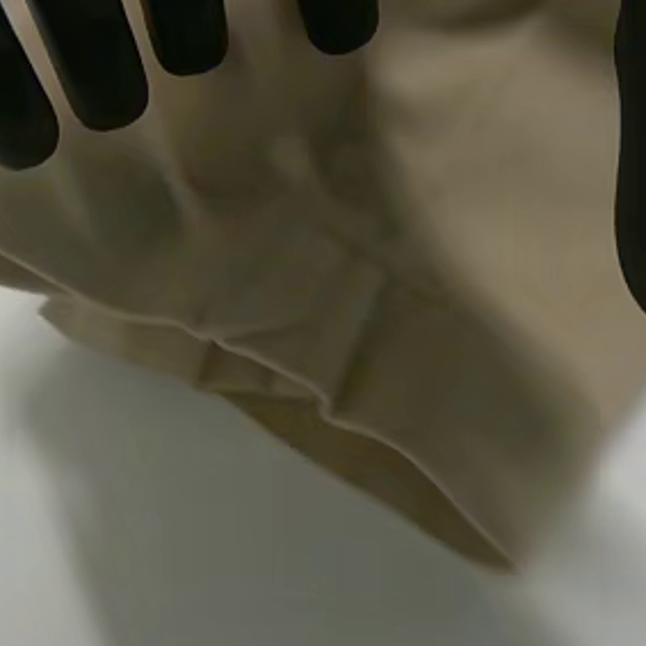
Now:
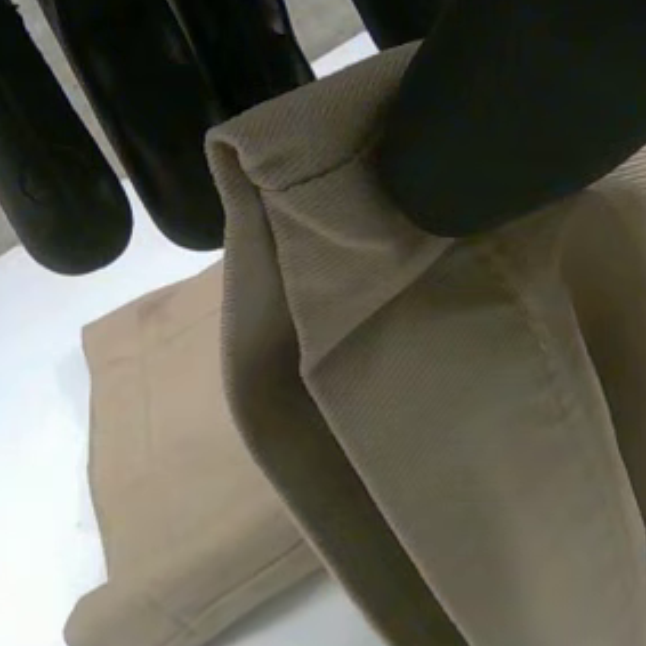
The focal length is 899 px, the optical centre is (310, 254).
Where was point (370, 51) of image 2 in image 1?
out of view
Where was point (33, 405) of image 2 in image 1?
out of view
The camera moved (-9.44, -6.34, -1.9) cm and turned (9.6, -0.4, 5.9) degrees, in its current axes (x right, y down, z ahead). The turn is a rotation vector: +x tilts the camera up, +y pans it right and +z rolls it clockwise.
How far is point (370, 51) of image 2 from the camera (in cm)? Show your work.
Match in image 1: out of view, so can't triangulate
Depth: about 80.7 cm
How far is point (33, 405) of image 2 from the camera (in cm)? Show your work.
Match in image 1: out of view, so can't triangulate
Depth: about 51.1 cm
